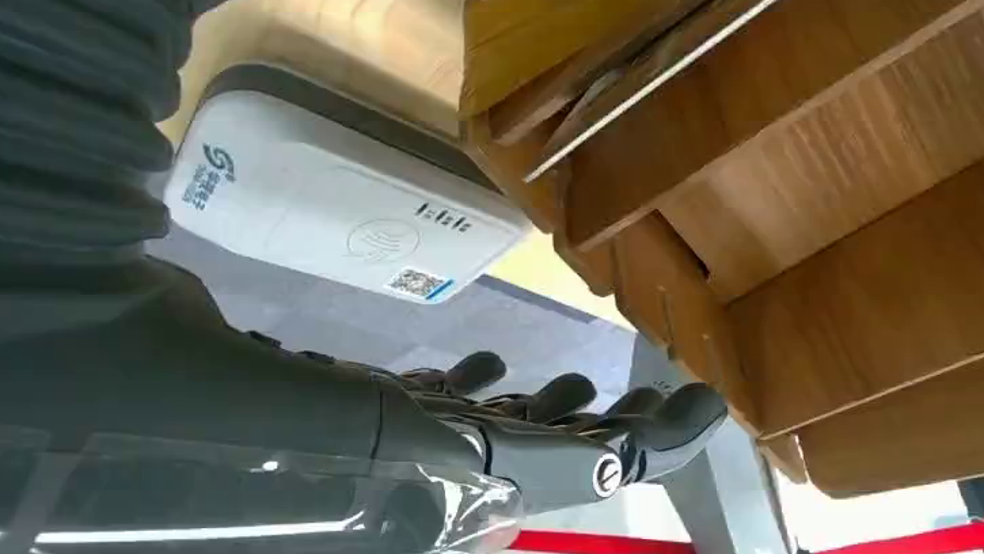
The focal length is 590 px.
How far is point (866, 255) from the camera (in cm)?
18.5
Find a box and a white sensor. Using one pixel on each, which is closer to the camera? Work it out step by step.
Box: pixel (858, 197), depth ~ 18.1 cm
White sensor: pixel (344, 213), depth ~ 22.0 cm
Depths: 18.1 < 22.0
Closer: box
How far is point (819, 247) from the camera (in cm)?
19.7
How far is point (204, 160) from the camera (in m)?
0.194
